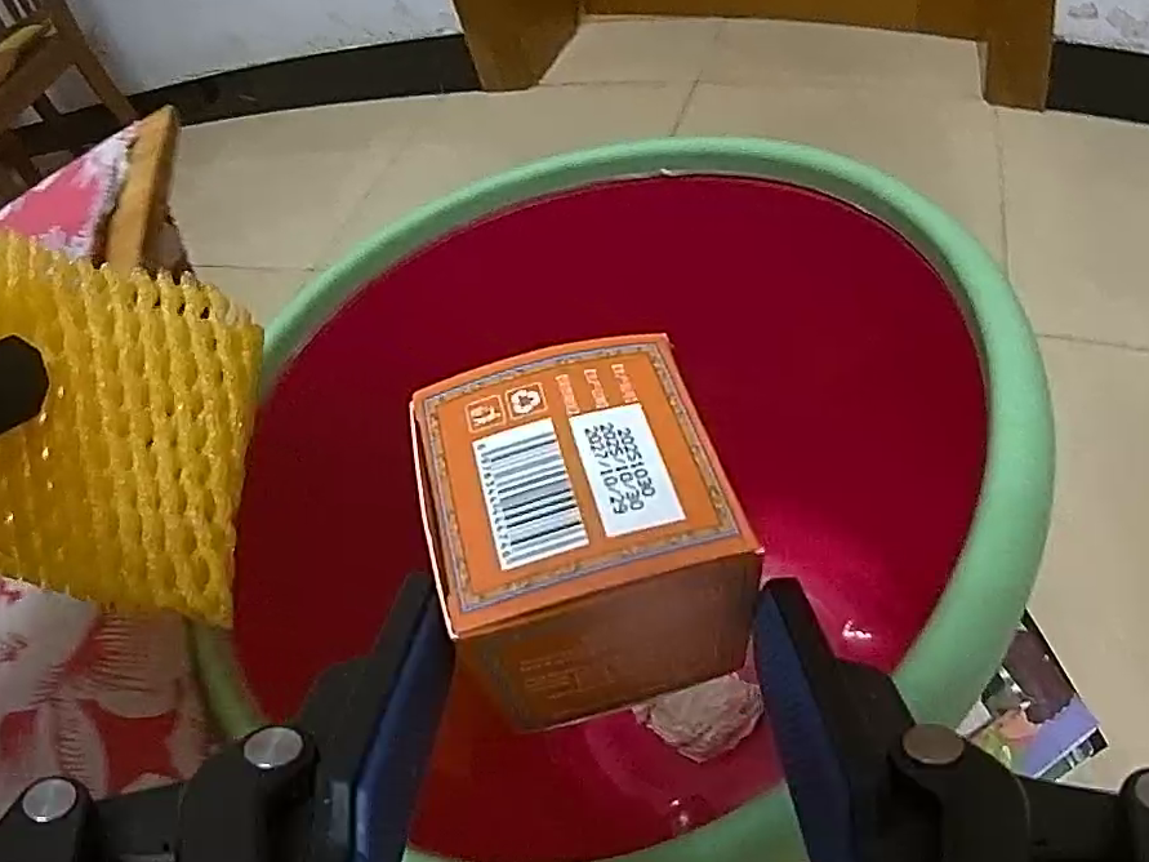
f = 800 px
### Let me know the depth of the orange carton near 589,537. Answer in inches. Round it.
4 in

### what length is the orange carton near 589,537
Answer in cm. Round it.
6 cm

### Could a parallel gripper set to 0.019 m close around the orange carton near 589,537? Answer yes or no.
no

